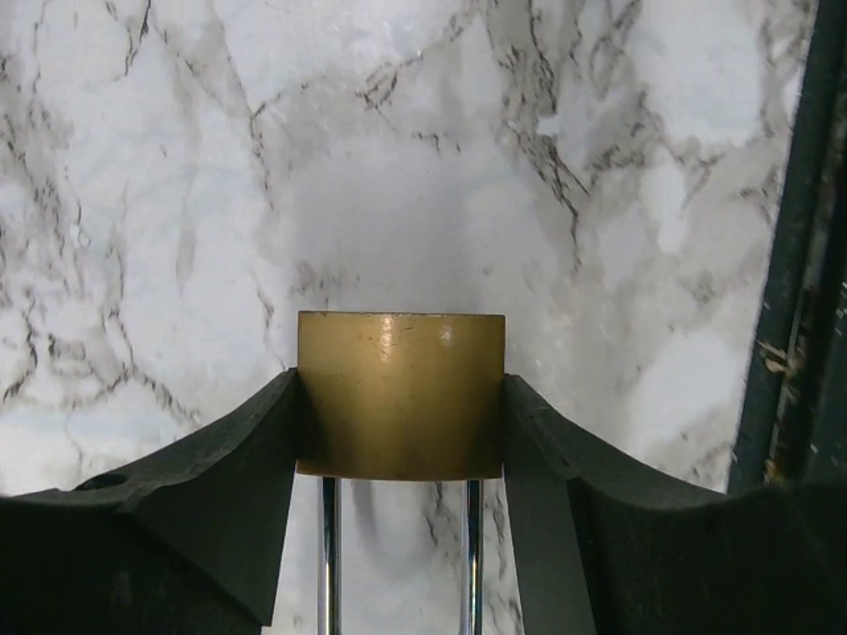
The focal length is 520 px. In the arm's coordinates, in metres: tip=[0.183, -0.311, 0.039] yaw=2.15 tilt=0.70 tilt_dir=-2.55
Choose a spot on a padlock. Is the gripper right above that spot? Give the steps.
Padlock: at (404, 386)
Spot straight below the gripper: (404, 389)
Error right in the image ≈ 0.001 m
Error up in the image ≈ 0.004 m
Image right, in the arm's axes = (cos(yaw), sin(yaw)) = (cos(2.15), sin(2.15)) = (-0.547, 0.837)
Image up, in the arm's axes = (-sin(yaw), cos(yaw)) = (-0.837, -0.547)
Move = error right × image right + error up × image up = 0.001 × (-0.547, 0.837) + 0.004 × (-0.837, -0.547) = (-0.004, -0.001) m
Target = tip + move = (0.183, -0.311) + (-0.004, -0.001) = (0.179, -0.312) m
Distance to move = √((-0.004)² + (-0.001)²) = 0.004 m
Lined up (within 0.02 m)? 0.004 < 0.02, so yes
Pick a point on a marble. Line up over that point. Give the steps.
Marble: at (221, 166)
Spot straight below the gripper: (404, 389)
Error right in the image ≈ -0.055 m
Error up in the image ≈ 0.064 m
Image right, in the arm's axes = (cos(yaw), sin(yaw)) = (cos(2.15), sin(2.15)) = (-0.547, 0.837)
Image up, in the arm's axes = (-sin(yaw), cos(yaw)) = (-0.837, -0.547)
Move = error right × image right + error up × image up = -0.055 × (-0.547, 0.837) + 0.064 × (-0.837, -0.547) = (-0.023, -0.081) m
Target = tip + move = (0.183, -0.311) + (-0.023, -0.081) = (0.160, -0.392) m
Distance to move = √((-0.023)² + (-0.081)²) = 0.084 m
Lined up before moving (within 0.02 m)? 0.084 ≥ 0.02, so no
